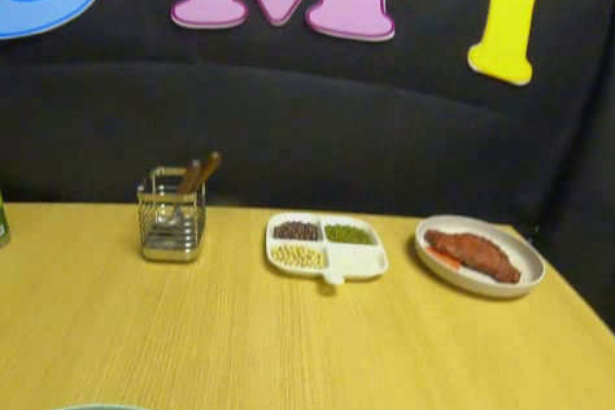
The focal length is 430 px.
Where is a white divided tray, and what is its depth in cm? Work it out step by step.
Position in the image: (356, 261)
Edge pixels: (265, 241), (384, 251)
Span in pixels = √((384 - 265)² + (251 - 241)²) = 119 px
Real span ≈ 15.9 cm
Distance from the camera = focal length · real span / span in pixels = 430 · 15.9 / 119 = 57.5 cm
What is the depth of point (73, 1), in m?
0.489
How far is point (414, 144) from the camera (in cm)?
67.4
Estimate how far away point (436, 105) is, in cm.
63.0
